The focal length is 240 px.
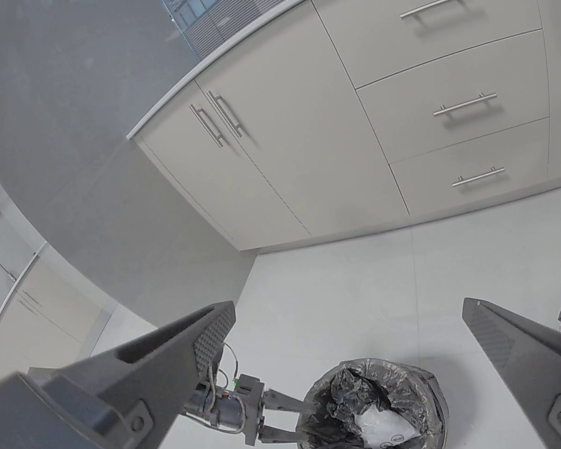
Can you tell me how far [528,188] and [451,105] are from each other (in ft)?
1.458

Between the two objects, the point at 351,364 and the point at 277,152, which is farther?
the point at 277,152

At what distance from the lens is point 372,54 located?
391 millimetres

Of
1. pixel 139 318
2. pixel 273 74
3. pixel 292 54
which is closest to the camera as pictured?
pixel 292 54

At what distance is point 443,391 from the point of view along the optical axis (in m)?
0.437

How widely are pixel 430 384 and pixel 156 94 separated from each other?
1.280m

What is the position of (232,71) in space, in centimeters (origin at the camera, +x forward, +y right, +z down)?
(53.0, -13.5, -36.6)

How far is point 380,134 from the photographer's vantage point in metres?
0.524

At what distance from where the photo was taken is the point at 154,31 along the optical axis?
0.891 m

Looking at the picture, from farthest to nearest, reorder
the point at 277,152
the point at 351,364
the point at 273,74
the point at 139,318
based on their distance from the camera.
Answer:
the point at 139,318
the point at 277,152
the point at 273,74
the point at 351,364

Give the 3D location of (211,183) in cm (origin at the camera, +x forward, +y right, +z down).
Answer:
(87.2, -25.2, -14.3)

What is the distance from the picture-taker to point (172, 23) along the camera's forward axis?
96.7 cm

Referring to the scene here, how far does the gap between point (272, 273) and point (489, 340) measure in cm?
106.7

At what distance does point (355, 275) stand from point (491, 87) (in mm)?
709

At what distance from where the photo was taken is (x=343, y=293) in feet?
2.660

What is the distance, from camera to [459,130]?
1.423ft

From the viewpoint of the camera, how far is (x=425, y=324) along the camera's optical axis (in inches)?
22.29

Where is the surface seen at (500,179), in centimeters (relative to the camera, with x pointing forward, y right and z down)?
(47.7, 59.8, -10.5)

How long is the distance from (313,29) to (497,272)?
782 millimetres

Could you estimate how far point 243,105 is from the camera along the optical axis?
59.5cm

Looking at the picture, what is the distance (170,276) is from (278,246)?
0.487m
